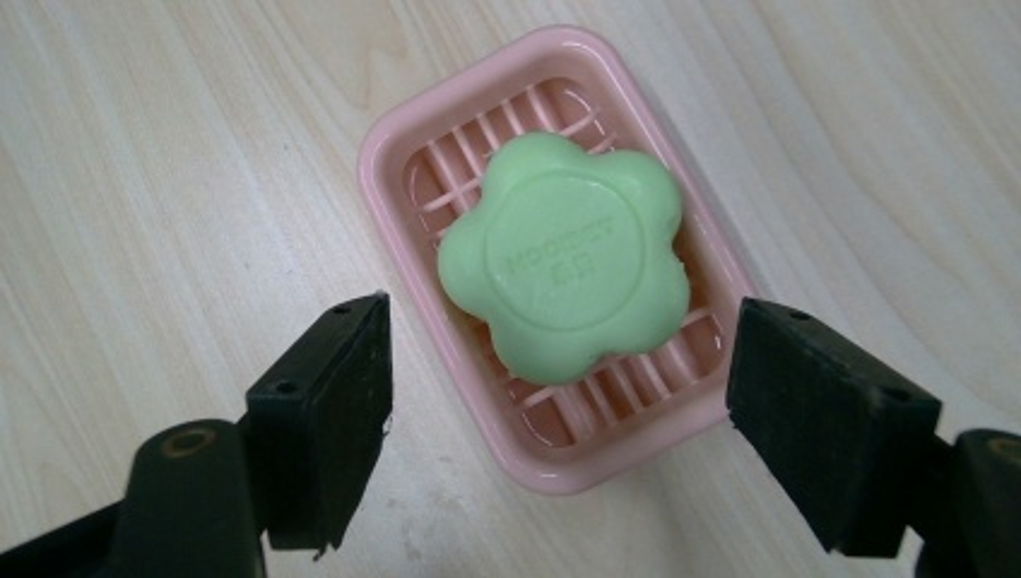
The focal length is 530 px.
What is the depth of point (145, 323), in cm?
19.2
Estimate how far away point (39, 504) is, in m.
0.19
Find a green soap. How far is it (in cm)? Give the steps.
Pixel: (562, 256)
Edge pixels: (548, 134), (574, 380)
Apparent span = √((574 − 548)² + (380 − 134)²) = 247 px
Actual span ≈ 6.2 cm
Distance from the camera = focal length × actual span / apparent span = 530 × 6.2 / 247 = 13.3 cm
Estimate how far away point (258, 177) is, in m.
0.19
